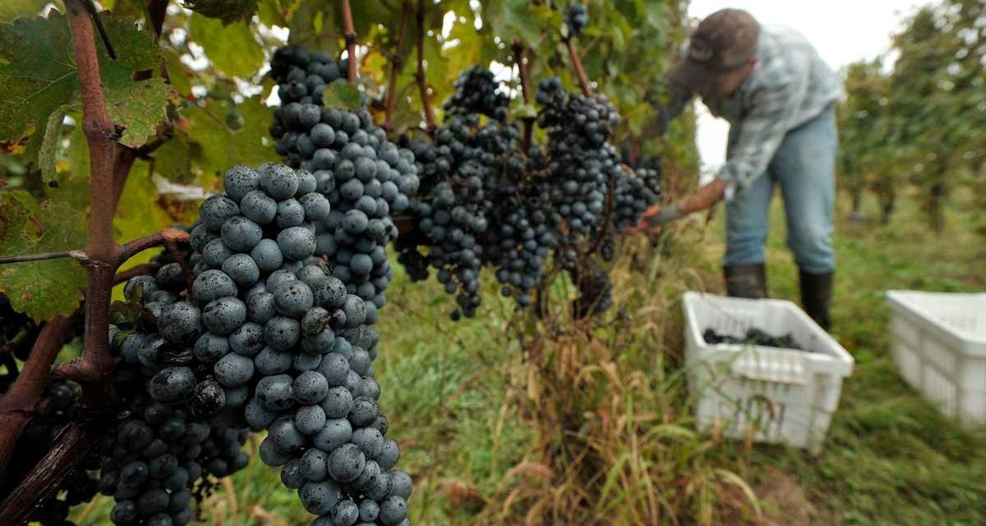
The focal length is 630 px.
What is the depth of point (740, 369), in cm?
164.8
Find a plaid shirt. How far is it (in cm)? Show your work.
Location: (772, 103)
Edge pixels: (726, 200), (808, 42)
Size in the image = sqrt((808 - 726)^2 + (200 - 42)^2) = 178 px
Physical size ≈ 53.7 cm
Distance = focal length * physical size / size in the image = 630 * 53.7 / 178 = 190.1 cm
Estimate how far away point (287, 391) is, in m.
0.586
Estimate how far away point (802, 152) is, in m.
2.094
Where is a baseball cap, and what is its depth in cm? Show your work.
Location: (716, 48)
Edge pixels: (674, 83), (753, 16)
Size in the image = sqrt((753 - 674)^2 + (83 - 16)^2) = 104 px
Physical size ≈ 30.1 cm
Distance = focal length * physical size / size in the image = 630 * 30.1 / 104 = 182.3 cm
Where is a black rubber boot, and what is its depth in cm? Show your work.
Location: (817, 296)
Edge pixels: (813, 274), (822, 328)
Size in the image = sqrt((822 - 813)^2 + (328 - 274)^2) = 55 px
Physical size ≈ 19.5 cm
Distance = focal length * physical size / size in the image = 630 * 19.5 / 55 = 223.4 cm
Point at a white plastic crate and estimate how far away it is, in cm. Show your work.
Location: (762, 371)
Edge pixels: (685, 320), (831, 418)
Size in the image = sqrt((831 - 685)^2 + (418 - 320)^2) = 176 px
Physical size ≈ 46.6 cm
Distance = focal length * physical size / size in the image = 630 * 46.6 / 176 = 166.8 cm
